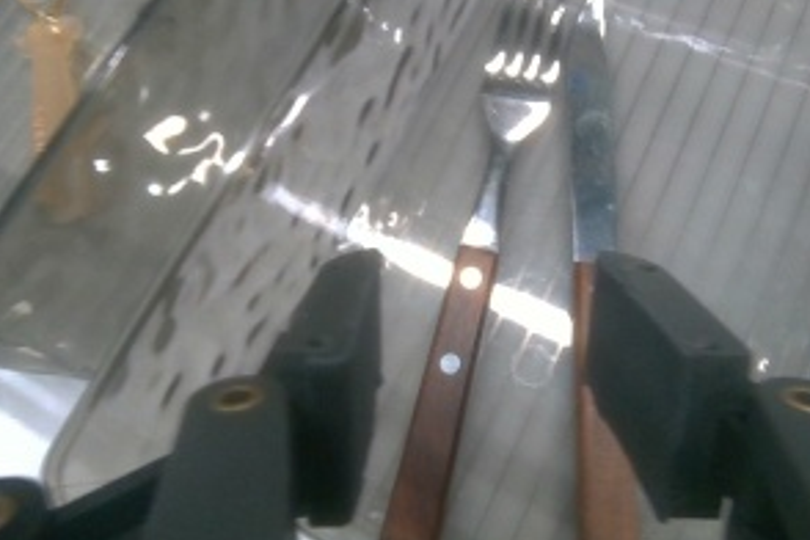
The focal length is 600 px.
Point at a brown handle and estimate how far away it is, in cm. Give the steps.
Pixel: (414, 519)
Opposite edges: (414, 411), (460, 422)
Apparent size = √((460 - 414)² + (422 - 411)²) = 47 px
Physical size ≈ 1.4 cm
Distance = focal length · physical size / apparent size = 600 · 1.4 / 47 = 17.9 cm
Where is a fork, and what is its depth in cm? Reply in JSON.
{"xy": [524, 67], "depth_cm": 21.8}
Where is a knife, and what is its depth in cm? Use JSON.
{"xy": [610, 524], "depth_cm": 16.1}
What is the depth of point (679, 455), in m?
0.07
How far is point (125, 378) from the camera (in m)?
0.12
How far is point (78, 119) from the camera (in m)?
0.14
